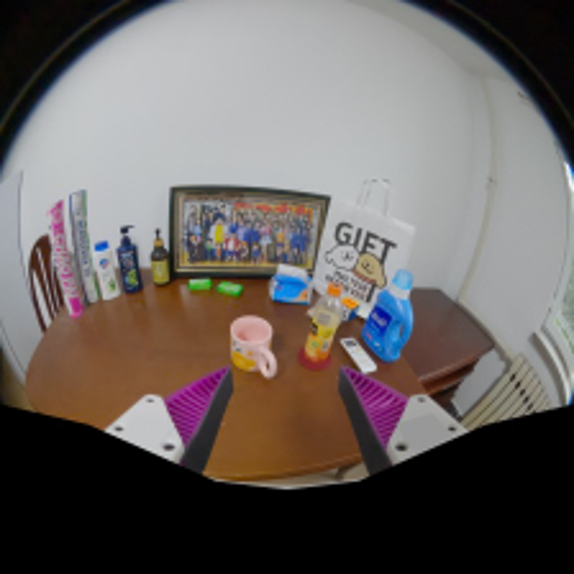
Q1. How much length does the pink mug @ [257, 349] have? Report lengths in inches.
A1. 5.1 in

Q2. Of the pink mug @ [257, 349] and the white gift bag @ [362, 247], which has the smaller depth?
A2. The pink mug

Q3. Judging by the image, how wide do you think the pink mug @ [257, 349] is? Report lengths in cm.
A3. 8.5 cm

